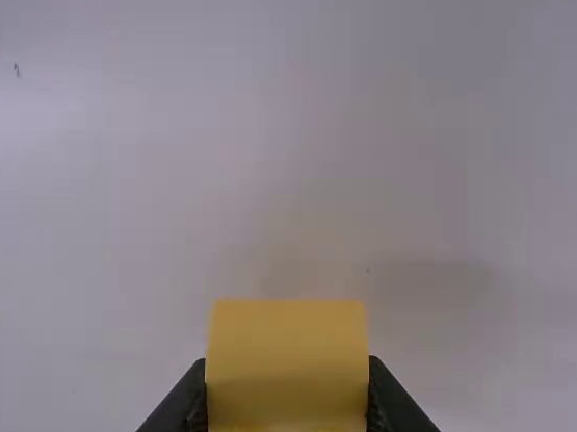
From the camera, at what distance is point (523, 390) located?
12.1cm

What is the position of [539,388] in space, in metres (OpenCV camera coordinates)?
(0.076, 0.052, 0.120)

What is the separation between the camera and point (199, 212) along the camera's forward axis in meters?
0.120

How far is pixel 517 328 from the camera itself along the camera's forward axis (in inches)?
4.57

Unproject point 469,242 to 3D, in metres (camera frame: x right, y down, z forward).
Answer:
(0.049, 0.007, 0.111)

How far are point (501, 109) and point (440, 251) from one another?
0.130 ft

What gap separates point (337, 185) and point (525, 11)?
0.193 ft

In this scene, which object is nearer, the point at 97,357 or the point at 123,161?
the point at 123,161

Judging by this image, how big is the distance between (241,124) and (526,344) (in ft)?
0.339

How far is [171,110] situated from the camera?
0.113 m

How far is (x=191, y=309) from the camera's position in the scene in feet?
0.427

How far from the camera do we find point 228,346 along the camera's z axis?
0.080 m

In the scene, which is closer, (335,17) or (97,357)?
(335,17)

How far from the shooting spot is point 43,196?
0.126 meters

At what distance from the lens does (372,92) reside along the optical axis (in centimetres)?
10.4

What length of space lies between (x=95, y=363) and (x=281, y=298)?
0.075 metres

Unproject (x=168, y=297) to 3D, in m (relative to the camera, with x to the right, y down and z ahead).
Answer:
(-0.039, 0.026, 0.130)

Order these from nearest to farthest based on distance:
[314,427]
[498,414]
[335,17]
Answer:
[314,427] < [335,17] < [498,414]

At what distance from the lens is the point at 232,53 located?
10.6 cm

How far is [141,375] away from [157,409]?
8.2cm

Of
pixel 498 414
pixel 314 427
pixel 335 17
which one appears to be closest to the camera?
pixel 314 427

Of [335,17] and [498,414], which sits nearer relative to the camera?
[335,17]

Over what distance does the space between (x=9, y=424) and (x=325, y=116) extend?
171mm
